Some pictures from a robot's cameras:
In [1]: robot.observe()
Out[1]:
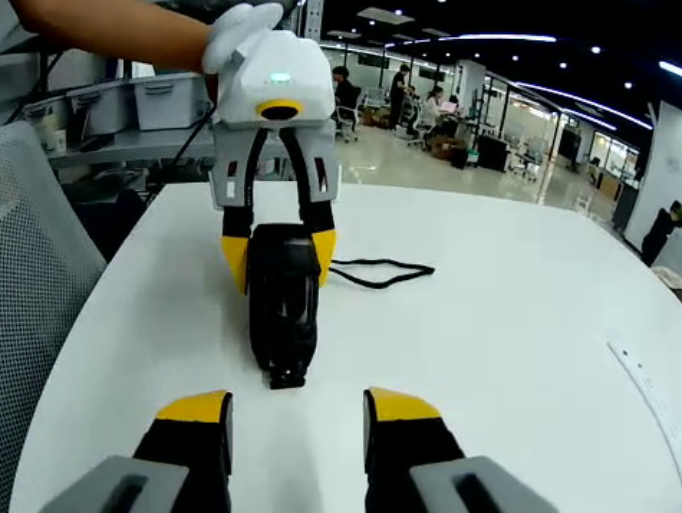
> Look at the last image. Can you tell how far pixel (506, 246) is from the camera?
Estimated at 17.2 inches.
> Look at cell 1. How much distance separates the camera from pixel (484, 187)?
The depth is 140.9 inches.
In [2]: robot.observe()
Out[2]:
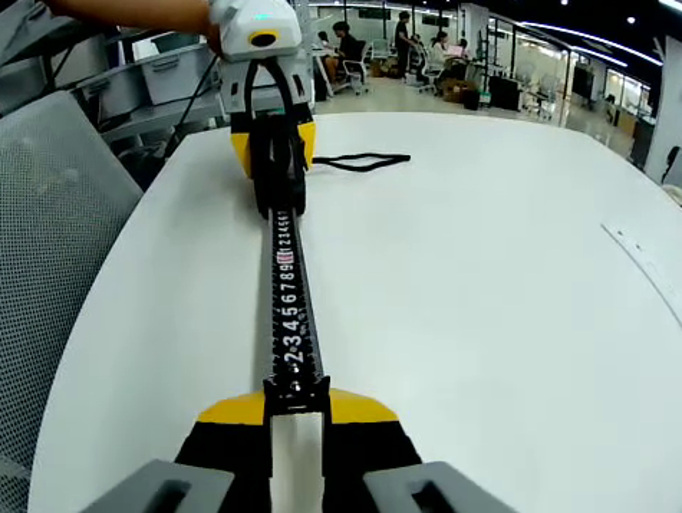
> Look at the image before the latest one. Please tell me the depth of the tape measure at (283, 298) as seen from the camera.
I'd estimate 7.1 inches.
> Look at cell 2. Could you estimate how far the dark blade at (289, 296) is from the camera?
Depth: 6.5 inches.
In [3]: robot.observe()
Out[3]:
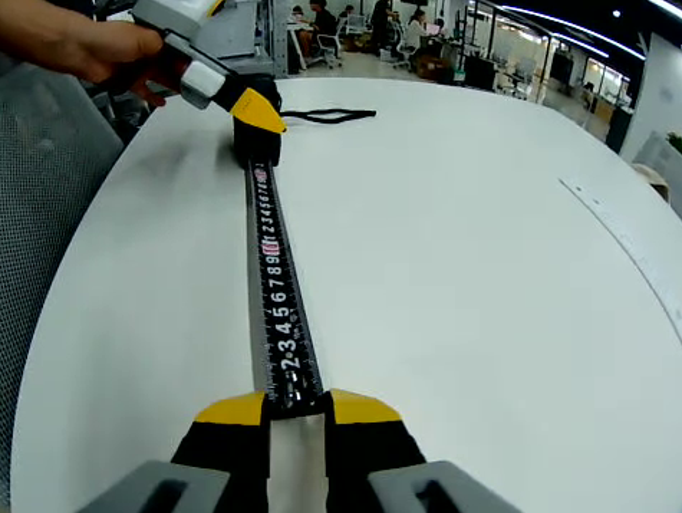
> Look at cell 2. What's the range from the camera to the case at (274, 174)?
The camera is 9.7 inches from the case at (274, 174).
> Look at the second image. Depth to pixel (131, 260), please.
Maybe 9.0 inches.
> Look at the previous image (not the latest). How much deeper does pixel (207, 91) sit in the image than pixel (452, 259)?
33.1 inches behind.
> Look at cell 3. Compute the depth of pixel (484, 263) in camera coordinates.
8.3 inches, roughly.
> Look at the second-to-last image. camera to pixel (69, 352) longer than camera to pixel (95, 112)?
No.
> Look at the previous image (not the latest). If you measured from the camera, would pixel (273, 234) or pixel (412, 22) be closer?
Pixel (273, 234).
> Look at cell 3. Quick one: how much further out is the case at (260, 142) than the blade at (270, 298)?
Just about 4.0 inches.
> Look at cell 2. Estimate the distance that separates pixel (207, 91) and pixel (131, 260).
I get 46.3 inches.
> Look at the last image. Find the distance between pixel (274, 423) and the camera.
Around 4.7 inches.
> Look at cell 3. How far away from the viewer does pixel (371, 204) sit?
Close to 9.7 inches.
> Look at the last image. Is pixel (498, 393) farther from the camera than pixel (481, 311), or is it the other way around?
Pixel (481, 311) is the more distant one.
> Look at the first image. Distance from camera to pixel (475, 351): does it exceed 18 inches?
No.
